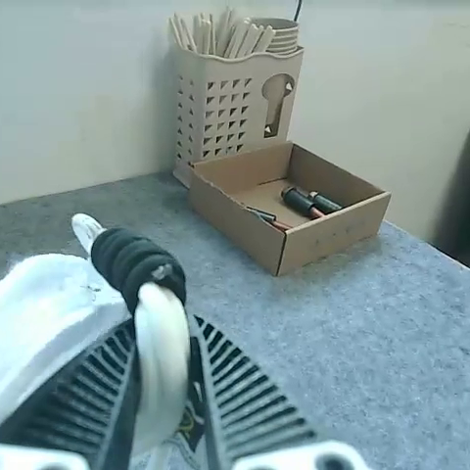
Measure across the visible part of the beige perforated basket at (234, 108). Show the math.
Actual size ≈ 16.5 cm
Edges: (176, 115), (289, 117)
Size in pixels = √((289 − 176)² + (117 − 115)²) = 113 px
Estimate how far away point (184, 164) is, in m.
0.614
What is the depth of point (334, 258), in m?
0.509
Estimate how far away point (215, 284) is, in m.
0.448
